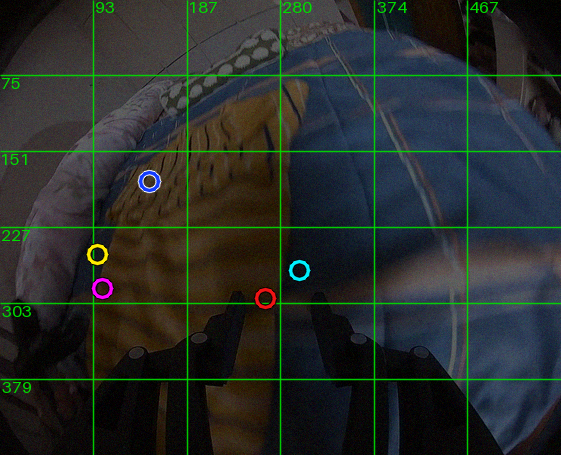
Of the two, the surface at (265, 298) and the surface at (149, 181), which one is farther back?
surface at (149, 181)
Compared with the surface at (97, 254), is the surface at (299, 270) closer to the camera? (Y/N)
Y
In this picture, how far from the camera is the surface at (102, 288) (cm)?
21
